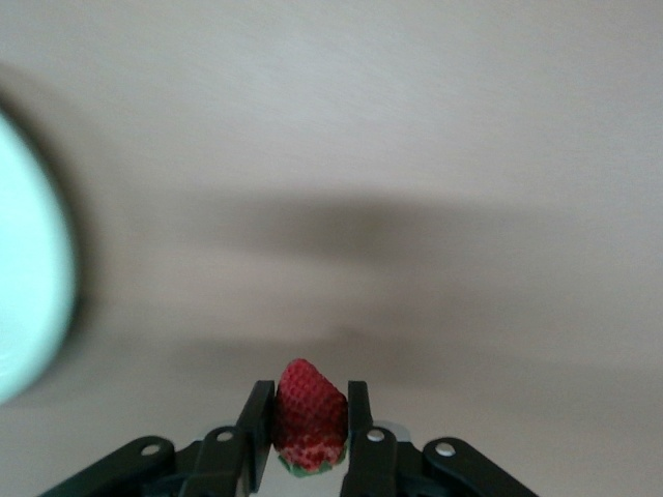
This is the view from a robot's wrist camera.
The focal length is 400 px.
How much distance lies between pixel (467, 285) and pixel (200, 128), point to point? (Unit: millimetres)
~159 millimetres
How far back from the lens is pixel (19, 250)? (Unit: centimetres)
~20.9 centimetres
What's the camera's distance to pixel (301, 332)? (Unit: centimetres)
~22.4 centimetres
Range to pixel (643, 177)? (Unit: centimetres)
~19.6 centimetres
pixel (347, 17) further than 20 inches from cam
No
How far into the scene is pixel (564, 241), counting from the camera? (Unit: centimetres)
~20.5 centimetres
